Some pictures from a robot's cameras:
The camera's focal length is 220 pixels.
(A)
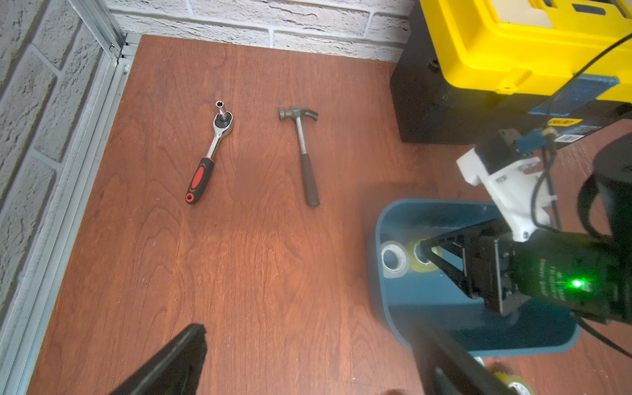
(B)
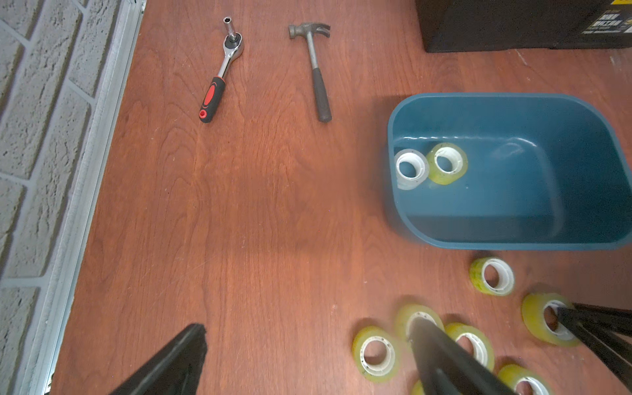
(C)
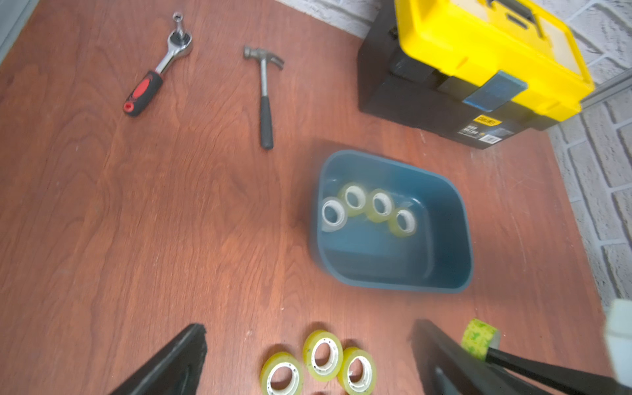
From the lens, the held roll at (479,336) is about 0.198 meters away.
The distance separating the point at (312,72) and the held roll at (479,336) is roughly 0.424 meters.
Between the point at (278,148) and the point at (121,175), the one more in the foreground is the point at (121,175).
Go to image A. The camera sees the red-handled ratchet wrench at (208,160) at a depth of 0.324 meters.
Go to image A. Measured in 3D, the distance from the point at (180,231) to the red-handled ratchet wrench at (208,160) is 0.101 meters.
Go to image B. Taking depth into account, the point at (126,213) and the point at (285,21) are 0.370 meters apart.
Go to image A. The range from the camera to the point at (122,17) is 0.410 meters.
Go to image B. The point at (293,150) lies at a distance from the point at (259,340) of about 0.226 meters.
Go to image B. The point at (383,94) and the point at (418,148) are 0.096 meters apart.
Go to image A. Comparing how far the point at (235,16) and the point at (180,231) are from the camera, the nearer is the point at (180,231).
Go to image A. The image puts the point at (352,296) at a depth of 0.302 meters.
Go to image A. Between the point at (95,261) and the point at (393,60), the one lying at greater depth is the point at (393,60).
